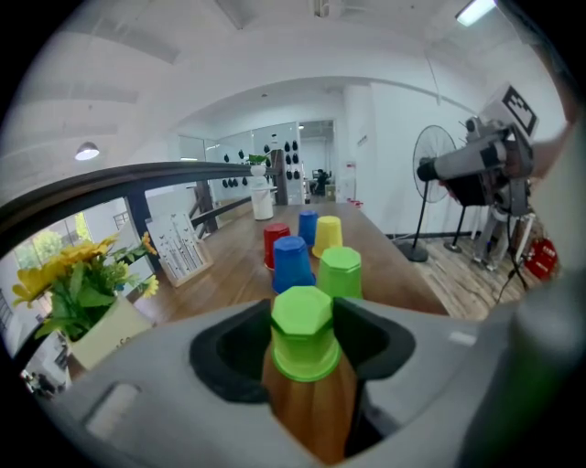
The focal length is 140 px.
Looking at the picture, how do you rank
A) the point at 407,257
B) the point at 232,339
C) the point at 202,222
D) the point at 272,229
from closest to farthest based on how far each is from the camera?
the point at 232,339
the point at 272,229
the point at 202,222
the point at 407,257

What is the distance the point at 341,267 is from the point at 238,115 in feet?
14.419

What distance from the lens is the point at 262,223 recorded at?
543 mm

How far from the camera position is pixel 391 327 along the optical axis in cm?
5.7

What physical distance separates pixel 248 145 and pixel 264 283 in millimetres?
4076

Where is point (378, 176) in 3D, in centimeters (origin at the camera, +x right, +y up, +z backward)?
(99.9, 69.9, -153.5)

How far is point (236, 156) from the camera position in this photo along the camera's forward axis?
11.118 feet

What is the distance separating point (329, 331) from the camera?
9.8 cm

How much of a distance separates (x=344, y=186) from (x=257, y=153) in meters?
2.436

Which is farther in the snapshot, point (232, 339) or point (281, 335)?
point (281, 335)

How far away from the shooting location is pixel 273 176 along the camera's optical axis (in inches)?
60.43

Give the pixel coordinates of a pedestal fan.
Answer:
[434,164]

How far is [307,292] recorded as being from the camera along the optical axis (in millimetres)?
114

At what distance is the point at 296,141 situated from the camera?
3084 millimetres

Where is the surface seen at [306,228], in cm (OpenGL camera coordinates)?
(1.7, 0.7, -33.6)

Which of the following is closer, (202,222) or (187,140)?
(202,222)

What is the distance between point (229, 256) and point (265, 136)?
3839 millimetres

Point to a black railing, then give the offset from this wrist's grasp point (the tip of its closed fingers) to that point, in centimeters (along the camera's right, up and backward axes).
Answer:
[183, 175], offset (-42.7, 26.0, -28.1)

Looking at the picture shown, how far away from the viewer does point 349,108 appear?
214.0 cm
